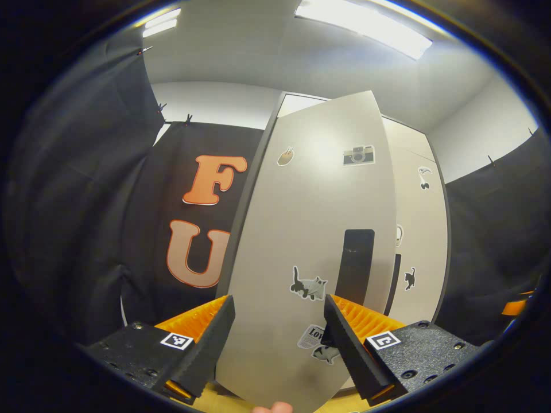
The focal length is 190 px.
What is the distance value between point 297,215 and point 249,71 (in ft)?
7.099

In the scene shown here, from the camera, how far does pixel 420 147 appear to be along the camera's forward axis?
15.96 inches

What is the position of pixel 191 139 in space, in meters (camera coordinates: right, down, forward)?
(-0.495, -0.448, 0.940)

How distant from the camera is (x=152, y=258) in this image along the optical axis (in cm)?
72.3

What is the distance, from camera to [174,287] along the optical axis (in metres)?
0.706

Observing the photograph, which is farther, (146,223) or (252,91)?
(252,91)

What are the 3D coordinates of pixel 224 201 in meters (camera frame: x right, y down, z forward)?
(-0.240, -0.026, 0.834)

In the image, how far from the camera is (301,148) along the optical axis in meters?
0.334

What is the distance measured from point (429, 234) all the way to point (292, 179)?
1.169ft

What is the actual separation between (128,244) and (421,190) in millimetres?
1124

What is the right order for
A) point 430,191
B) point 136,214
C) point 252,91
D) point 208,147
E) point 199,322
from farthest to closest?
point 252,91, point 208,147, point 136,214, point 430,191, point 199,322

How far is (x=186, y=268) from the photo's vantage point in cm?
73.0

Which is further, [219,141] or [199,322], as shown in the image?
[219,141]

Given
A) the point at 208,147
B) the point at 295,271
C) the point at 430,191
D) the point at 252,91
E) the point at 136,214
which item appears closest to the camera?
the point at 295,271

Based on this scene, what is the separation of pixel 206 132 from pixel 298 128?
0.816 m

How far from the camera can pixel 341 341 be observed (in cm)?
8.2

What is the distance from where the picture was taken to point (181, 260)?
2.411ft

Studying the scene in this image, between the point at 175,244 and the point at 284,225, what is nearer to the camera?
the point at 284,225

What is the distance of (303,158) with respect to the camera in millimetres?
318

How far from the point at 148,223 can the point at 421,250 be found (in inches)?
41.26

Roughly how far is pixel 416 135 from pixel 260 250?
0.613 m

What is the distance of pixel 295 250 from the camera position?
10.15 inches

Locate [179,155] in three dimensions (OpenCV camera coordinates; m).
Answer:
(-0.538, -0.328, 0.897)
